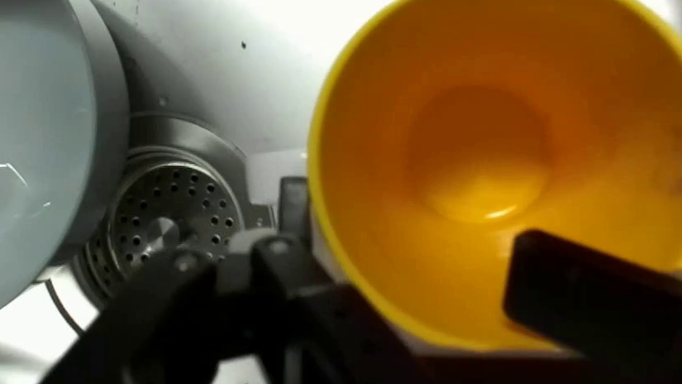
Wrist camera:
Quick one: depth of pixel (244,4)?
~0.269 m.

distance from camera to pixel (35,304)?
~0.289 m.

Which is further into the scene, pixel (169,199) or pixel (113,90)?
Pixel (169,199).

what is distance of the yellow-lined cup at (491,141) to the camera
~0.242 m.

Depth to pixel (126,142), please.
~0.255 m.

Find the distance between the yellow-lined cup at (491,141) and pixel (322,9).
~0.093 m.

